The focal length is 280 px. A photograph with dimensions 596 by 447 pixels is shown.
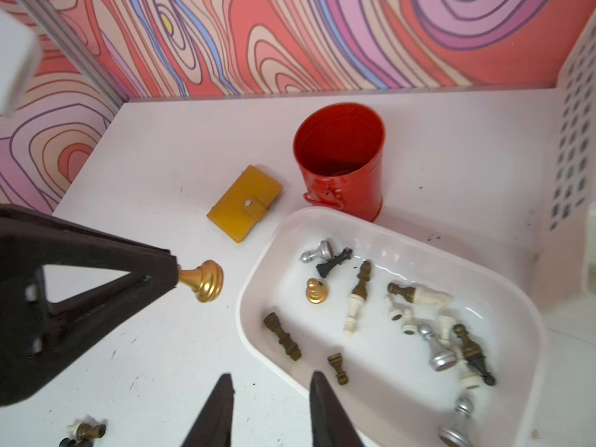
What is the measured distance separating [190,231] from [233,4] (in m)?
0.353

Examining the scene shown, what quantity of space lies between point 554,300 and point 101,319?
1.071 ft

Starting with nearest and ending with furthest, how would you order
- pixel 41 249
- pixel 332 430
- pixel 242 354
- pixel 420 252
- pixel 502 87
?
pixel 332 430 → pixel 41 249 → pixel 420 252 → pixel 242 354 → pixel 502 87

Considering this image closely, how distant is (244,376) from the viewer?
32.4 cm

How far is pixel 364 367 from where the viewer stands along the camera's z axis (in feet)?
0.991

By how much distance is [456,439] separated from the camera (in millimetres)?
250

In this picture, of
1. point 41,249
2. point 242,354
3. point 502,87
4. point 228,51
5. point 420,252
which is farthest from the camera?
point 228,51

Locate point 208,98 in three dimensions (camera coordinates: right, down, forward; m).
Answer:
(-0.206, -0.265, 0.622)

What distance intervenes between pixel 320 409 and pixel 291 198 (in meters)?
0.361

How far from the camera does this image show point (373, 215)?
1.216 feet

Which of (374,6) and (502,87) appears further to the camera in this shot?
(502,87)

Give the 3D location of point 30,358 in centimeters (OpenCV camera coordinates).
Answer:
(-10.1, 4.7, 9.5)

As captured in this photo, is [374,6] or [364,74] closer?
[374,6]

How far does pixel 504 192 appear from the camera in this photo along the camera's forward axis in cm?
35.8

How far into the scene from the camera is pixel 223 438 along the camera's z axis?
0.071 metres

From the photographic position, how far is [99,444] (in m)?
0.325

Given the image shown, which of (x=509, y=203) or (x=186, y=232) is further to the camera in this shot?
(x=186, y=232)

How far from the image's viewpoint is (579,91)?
320mm

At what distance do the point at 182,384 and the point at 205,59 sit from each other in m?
0.543

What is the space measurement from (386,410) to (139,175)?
0.549 m

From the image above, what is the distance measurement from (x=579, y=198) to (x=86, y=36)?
0.849 metres

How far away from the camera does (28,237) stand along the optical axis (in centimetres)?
9.4

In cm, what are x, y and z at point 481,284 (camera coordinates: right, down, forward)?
(16.6, 5.2, 27.2)
